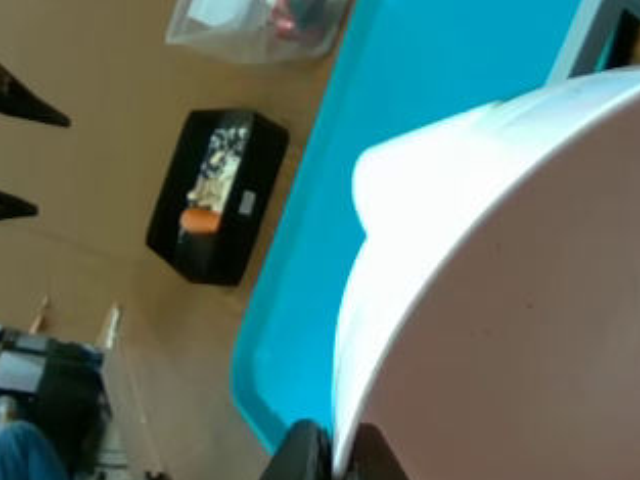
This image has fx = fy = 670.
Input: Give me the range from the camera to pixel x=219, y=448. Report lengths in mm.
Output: About 596 mm
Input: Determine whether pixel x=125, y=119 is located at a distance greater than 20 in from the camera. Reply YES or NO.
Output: YES
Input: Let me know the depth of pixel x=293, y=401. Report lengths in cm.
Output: About 50.3 cm
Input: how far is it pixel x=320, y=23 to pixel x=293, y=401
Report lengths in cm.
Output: About 34.7 cm
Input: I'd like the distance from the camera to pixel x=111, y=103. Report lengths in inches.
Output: About 39.0 in
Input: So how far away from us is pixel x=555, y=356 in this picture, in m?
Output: About 0.145 m
